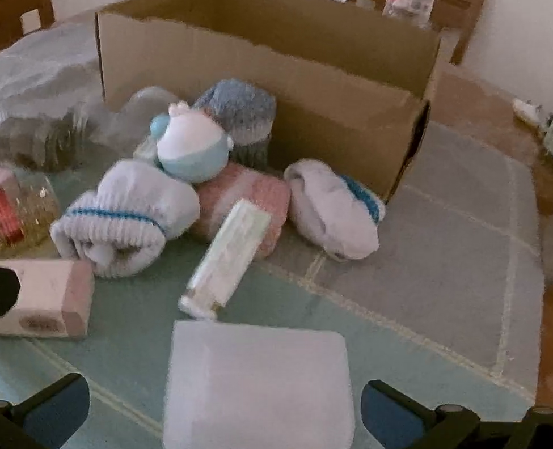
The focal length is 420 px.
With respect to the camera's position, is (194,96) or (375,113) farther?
(194,96)

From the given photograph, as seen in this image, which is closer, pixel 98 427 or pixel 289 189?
pixel 98 427

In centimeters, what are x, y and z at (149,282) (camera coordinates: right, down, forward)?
(-7.8, 3.5, 25.0)

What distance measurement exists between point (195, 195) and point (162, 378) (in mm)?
111

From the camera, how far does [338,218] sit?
0.269m

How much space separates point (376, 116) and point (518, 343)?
187 millimetres

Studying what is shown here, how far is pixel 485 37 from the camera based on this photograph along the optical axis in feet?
3.443

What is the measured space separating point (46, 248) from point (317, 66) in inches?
8.70

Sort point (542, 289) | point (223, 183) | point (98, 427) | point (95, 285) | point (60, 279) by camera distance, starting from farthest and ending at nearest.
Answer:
point (542, 289) → point (223, 183) → point (95, 285) → point (60, 279) → point (98, 427)

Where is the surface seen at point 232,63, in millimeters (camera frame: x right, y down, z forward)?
(-30, -121, 298)

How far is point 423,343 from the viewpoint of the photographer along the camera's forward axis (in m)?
0.247

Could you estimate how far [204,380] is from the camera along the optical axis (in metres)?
0.168

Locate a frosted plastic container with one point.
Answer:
(258, 393)

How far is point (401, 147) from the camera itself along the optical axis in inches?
11.37

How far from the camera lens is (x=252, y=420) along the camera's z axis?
0.161 meters

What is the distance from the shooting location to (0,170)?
0.266 m

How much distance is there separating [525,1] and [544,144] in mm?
756

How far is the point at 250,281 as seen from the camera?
0.263 metres
